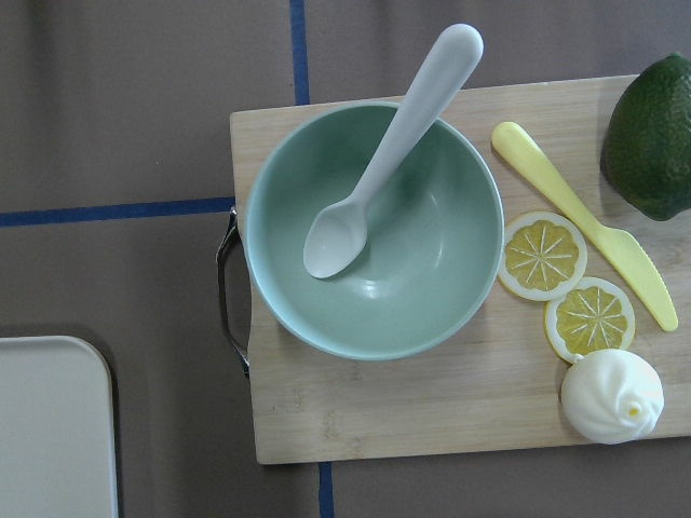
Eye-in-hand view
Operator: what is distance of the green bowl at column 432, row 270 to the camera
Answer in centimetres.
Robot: 29.8 cm
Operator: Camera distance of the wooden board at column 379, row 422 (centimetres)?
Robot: 33.3 cm
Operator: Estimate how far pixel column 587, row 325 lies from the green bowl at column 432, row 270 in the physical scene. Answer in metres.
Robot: 0.115 m
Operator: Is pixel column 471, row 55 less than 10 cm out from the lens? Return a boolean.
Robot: False
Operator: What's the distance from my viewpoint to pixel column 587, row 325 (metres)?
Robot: 0.325 m
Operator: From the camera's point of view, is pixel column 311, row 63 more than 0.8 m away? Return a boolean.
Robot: False
